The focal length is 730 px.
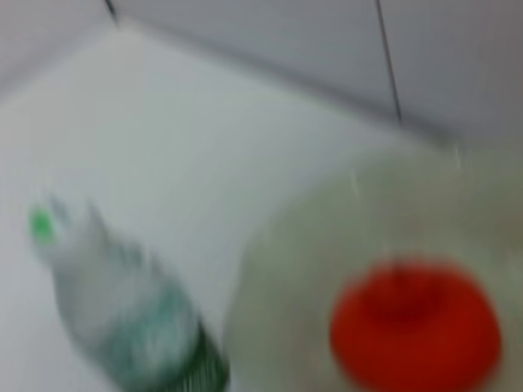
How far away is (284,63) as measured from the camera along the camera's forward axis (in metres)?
0.619

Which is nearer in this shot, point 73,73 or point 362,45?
point 362,45

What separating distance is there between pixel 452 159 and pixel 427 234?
1.85 inches

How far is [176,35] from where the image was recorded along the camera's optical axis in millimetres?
708

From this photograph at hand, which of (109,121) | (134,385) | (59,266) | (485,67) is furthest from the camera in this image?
(109,121)

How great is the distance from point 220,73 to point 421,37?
0.210 meters

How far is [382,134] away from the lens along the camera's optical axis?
53.2 cm

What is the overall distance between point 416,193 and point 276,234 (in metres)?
0.089

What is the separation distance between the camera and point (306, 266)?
42.8 cm

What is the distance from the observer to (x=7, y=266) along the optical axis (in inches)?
21.56

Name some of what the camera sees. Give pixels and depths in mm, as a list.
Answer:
- plate (308, 262): 429 mm
- orange (416, 334): 358 mm

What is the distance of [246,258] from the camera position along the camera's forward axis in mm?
411

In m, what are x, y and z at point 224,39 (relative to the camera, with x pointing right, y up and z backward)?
(-0.034, 0.142, -0.670)

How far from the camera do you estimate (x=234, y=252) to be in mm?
489

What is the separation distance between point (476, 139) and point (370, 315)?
0.644 feet

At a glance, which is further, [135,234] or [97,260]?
[135,234]

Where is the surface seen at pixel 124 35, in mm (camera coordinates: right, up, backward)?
(-137, 161, -737)

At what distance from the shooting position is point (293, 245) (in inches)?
16.78
